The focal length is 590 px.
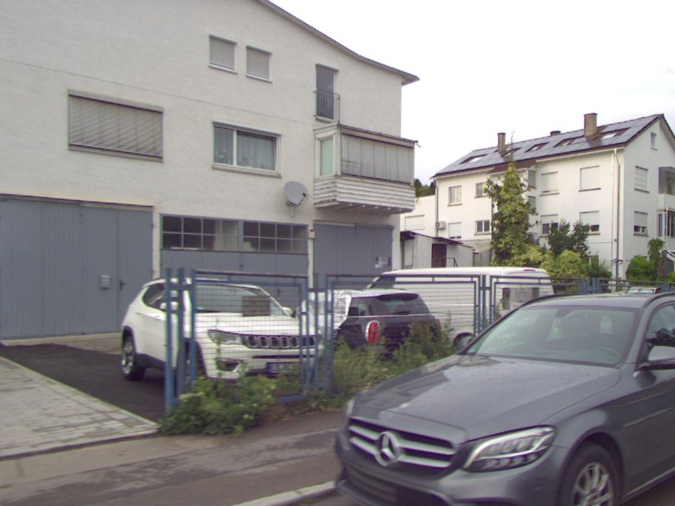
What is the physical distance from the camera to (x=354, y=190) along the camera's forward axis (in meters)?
20.6

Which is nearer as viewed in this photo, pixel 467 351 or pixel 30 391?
pixel 467 351

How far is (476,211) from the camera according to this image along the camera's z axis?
146 feet

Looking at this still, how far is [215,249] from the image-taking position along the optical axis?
18842mm

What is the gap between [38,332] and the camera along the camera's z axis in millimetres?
15756

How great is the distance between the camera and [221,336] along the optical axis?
7267 mm

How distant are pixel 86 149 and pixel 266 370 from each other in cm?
1176

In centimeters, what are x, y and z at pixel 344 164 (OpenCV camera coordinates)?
(29, -287, 2023)

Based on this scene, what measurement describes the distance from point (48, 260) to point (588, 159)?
32394 millimetres

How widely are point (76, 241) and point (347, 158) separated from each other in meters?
8.72

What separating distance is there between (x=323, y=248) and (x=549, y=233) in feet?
66.9

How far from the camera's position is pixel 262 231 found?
2332 centimetres

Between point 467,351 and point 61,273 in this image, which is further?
point 61,273

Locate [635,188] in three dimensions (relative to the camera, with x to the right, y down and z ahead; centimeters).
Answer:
(1867, -391, 3597)

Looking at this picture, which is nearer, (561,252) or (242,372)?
(242,372)

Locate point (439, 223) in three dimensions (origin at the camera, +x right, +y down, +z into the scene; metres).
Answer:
(8.21, -2.29, 47.22)

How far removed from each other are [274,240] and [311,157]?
3.48 m

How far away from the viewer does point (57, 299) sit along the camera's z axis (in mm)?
16073

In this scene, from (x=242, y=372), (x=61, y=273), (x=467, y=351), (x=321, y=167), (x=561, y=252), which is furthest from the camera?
(x=561, y=252)

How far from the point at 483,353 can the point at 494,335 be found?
55 centimetres

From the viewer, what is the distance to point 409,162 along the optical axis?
22117 mm

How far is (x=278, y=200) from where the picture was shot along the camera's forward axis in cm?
2023

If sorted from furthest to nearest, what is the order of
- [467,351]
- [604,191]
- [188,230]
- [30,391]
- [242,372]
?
[604,191]
[188,230]
[30,391]
[242,372]
[467,351]
